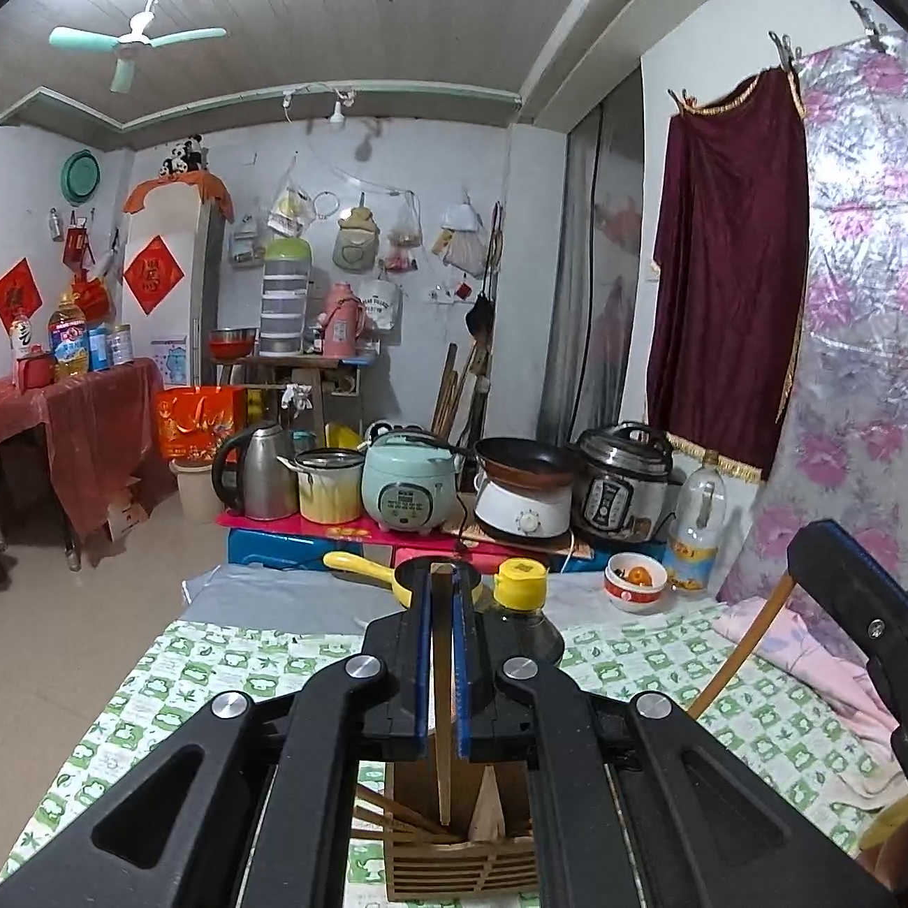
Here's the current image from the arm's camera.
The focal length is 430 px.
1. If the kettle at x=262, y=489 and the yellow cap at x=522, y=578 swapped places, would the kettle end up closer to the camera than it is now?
yes
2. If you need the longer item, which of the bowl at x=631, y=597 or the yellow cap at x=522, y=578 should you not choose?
the yellow cap
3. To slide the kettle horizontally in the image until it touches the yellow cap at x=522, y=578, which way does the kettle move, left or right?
right
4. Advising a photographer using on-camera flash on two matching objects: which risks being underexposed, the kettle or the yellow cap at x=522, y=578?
the kettle
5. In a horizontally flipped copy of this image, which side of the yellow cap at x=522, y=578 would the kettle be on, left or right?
right
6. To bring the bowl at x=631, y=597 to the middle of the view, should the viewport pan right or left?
right
